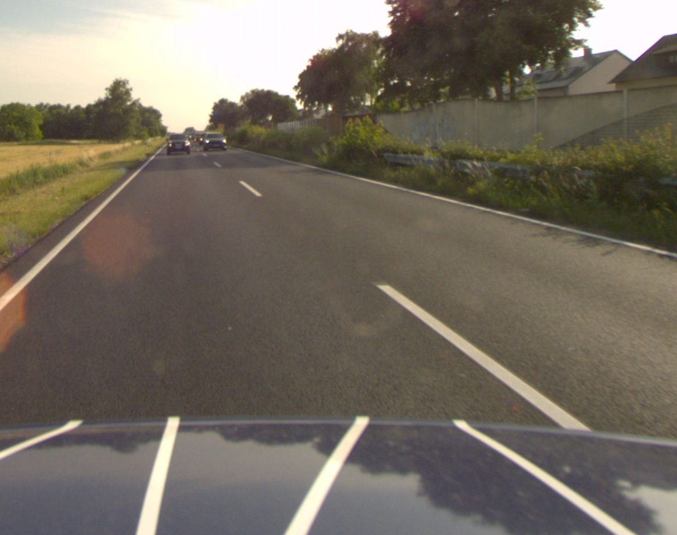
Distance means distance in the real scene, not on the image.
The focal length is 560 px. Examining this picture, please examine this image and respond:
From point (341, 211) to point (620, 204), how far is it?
4.43 metres

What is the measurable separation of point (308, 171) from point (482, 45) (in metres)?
23.5

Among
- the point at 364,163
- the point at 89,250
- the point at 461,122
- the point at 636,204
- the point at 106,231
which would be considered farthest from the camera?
the point at 461,122

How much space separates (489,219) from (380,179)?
7701 millimetres

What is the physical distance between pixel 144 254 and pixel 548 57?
128 feet

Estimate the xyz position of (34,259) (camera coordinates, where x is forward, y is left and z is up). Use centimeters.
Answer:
(699, 410, -1)

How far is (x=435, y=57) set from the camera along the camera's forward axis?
47.2 m

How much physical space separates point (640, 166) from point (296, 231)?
5.41 metres

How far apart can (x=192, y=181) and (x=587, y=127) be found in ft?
67.5

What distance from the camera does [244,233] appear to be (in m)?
9.30

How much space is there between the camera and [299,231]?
31.3 ft

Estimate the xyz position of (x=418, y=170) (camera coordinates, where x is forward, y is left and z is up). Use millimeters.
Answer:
(17282, -2135, 2833)

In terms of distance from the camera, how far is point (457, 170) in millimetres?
15468

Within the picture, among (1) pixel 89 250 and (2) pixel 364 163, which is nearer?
(1) pixel 89 250

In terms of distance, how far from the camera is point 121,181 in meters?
17.9

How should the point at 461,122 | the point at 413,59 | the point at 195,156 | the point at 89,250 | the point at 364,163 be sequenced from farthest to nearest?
the point at 413,59 → the point at 461,122 → the point at 195,156 → the point at 364,163 → the point at 89,250

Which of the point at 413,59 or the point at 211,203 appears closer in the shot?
the point at 211,203

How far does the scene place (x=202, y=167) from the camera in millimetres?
24748

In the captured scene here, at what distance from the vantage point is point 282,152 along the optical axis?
1363 inches

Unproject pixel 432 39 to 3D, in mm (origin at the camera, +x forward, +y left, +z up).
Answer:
(45065, -7177, 17776)

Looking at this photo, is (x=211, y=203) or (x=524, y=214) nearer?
(x=524, y=214)

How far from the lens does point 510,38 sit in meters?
43.5

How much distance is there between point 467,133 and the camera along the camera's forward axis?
4059 centimetres
